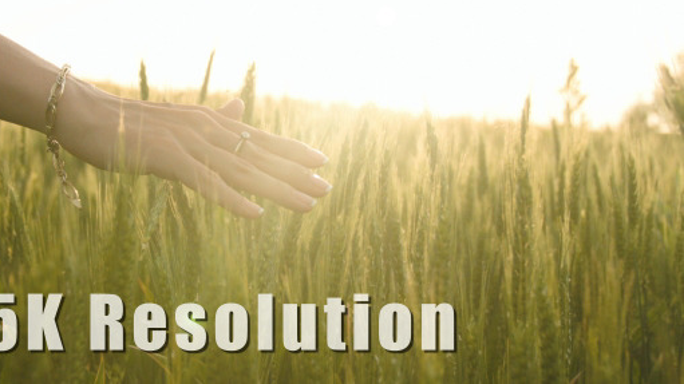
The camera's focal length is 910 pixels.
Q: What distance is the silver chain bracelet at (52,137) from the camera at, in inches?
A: Maybe 22.7 in.
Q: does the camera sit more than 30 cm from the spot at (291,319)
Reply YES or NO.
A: YES
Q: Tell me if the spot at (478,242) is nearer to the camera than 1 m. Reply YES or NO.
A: YES
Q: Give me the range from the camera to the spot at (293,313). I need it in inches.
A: I'd estimate 19.6 in.
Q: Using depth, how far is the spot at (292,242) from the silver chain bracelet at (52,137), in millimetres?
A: That's roughly 166 mm.
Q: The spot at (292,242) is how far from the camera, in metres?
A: I'd say 0.562 m.
